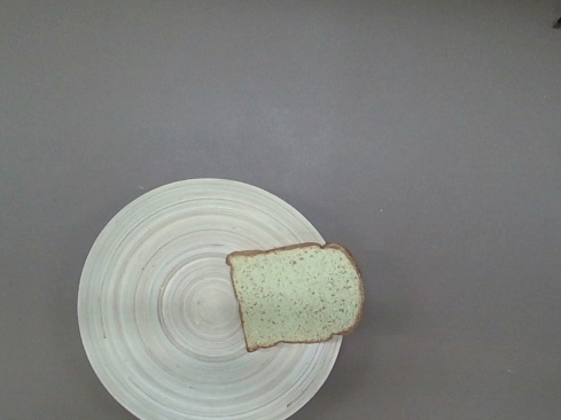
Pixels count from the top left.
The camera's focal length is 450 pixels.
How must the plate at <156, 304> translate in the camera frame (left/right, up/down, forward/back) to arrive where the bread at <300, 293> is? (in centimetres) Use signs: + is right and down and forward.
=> [16.6, -1.6, -3.8]
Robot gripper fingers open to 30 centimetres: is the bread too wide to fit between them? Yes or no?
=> no
